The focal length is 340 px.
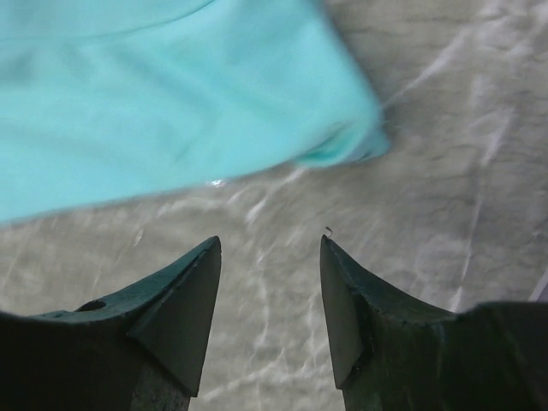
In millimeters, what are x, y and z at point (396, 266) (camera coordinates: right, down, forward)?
(74, 40, 215)

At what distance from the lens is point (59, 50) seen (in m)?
0.188

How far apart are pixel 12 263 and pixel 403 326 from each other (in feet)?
1.104

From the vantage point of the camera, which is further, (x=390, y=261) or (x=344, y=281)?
(x=390, y=261)

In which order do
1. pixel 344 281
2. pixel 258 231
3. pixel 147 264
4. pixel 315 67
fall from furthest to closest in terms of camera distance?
pixel 147 264 > pixel 258 231 > pixel 315 67 > pixel 344 281

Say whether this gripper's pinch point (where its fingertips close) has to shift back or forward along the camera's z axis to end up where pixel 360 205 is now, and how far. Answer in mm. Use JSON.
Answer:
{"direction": "forward", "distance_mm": 57}

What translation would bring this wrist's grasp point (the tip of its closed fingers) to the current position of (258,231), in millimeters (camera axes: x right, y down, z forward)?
(-10, 0, 76)

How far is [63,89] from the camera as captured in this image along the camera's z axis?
0.196 metres

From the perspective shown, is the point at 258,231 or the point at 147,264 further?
the point at 147,264

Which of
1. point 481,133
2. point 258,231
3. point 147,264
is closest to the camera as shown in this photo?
point 481,133

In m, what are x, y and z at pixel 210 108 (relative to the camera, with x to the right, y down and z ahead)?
(-0.036, -0.049, 0.172)

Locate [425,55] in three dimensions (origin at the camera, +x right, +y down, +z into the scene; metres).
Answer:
(0.074, -0.077, 0.172)

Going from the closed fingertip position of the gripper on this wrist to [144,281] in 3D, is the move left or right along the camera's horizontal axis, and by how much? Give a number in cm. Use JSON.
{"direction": "left", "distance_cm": 3.4}

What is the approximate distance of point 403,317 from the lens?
64 millimetres

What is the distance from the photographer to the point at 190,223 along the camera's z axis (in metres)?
0.233

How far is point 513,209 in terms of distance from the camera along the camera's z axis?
0.190 metres

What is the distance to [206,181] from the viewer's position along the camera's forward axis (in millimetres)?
192

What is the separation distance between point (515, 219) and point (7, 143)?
318 mm

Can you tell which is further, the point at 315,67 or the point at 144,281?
the point at 315,67

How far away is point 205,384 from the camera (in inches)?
11.19

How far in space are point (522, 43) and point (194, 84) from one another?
0.163m

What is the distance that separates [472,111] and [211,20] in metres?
0.141

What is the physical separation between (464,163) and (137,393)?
0.613 ft

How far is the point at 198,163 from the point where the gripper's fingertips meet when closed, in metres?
0.070

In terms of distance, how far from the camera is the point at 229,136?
0.176m

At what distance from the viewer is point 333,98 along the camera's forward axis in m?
0.151

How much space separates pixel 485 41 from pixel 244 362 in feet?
0.870
